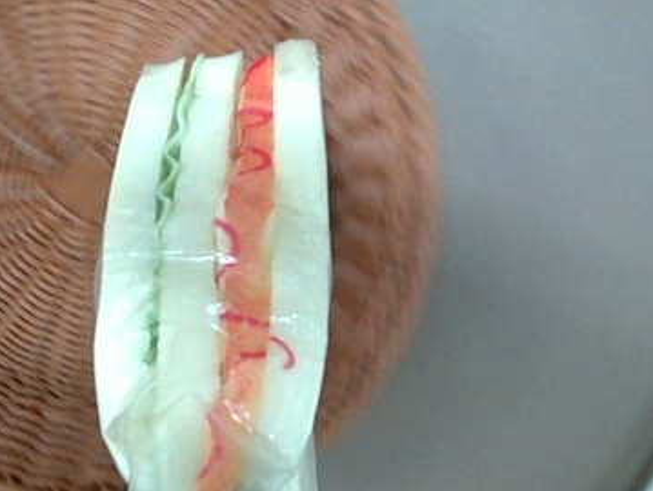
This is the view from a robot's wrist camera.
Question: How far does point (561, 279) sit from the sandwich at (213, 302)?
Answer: about 23.1cm

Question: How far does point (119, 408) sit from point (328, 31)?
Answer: about 18.6cm

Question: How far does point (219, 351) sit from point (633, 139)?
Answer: about 24.6cm

